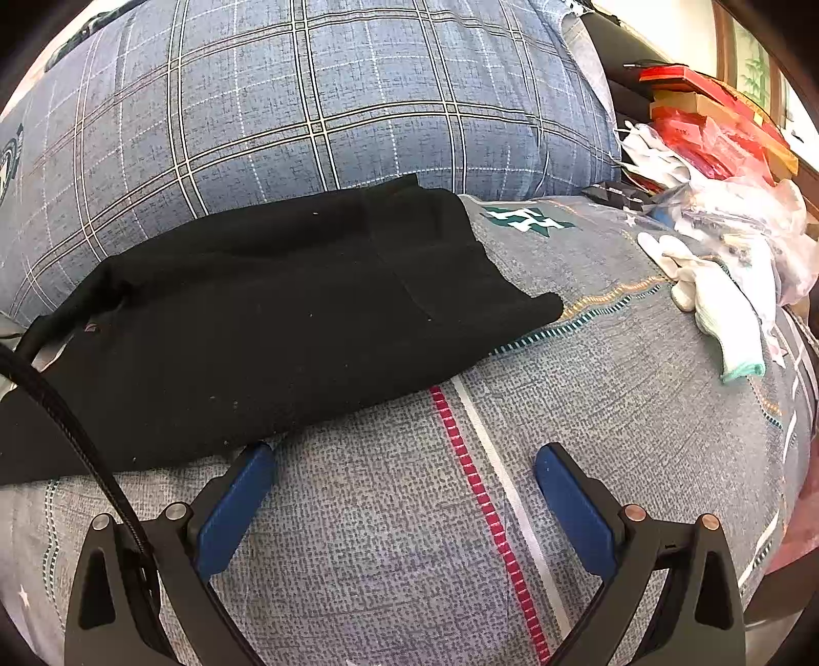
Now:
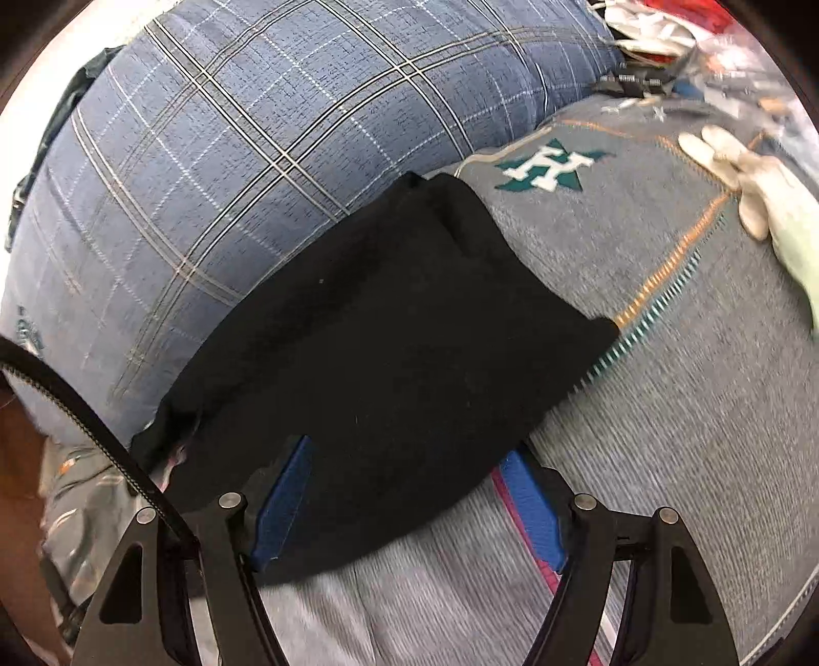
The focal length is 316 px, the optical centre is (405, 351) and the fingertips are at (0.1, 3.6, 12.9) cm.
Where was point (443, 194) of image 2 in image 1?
[437, 200]
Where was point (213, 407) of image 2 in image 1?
[149, 291]
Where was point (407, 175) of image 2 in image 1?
[411, 178]
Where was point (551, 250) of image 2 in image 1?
[514, 259]
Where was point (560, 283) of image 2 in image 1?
[516, 280]
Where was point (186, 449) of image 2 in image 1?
[97, 323]
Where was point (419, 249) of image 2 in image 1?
[404, 225]
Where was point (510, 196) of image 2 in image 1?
[489, 223]
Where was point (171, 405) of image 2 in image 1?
[109, 274]
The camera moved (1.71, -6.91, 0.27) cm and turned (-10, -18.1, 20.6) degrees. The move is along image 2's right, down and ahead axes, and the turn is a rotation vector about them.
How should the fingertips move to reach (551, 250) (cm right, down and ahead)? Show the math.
Same point in image 1: (514, 259)
Lens distortion: large, but it mostly cancels out here
Without the rotation = (514, 259) rotated by (10, 18.1, -20.6) degrees = (593, 110)
Shift in y = 110 - 250 = -140 px
Pixels from centre = 110 - 351 = -241 px
Depth = (focal length · move down - pixels from centre · move ahead) / shift = (316 · (-6.91) - (-241) · 0.27) / (-140) = (-2183.56 - (-65.07)) / (-140) = -2118.49 / (-140) = 15.1 cm
Right of the camera ≈ 7.8 cm
Down from the camera ≈ -5.5 cm
Offset = (right, down, depth) - fingertips = (7.8, -5.5, 15.1) - (0.1, 3.6, 12.9) = (7.7, -9.1, 2.2) cm
Between the fingers? no
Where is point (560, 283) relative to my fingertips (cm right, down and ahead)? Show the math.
Same point in image 1: (516, 280)
Lens distortion: large, but it mostly cancels out here
Without the rotation = (516, 280) rotated by (10, 18.1, -20.6) degrees = (604, 136)
Shift in y = 136 - 283 = -147 px
Pixels from centre = 136 - 351 = -215 px
Depth = (focal length · move down - pixels from centre · move ahead) / shift = (316 · (-6.91) - (-215) · 0.27) / (-147) = (-2183.56 - (-58.05)) / (-147) = -2125.51 / (-147) = 14.5 cm
Right of the camera ≈ 7.9 cm
Down from the camera ≈ -3.5 cm
Offset = (right, down, depth) - fingertips = (7.9, -3.5, 14.5) - (0.1, 3.6, 12.9) = (7.8, -7.1, 1.6) cm
Between the fingers? no
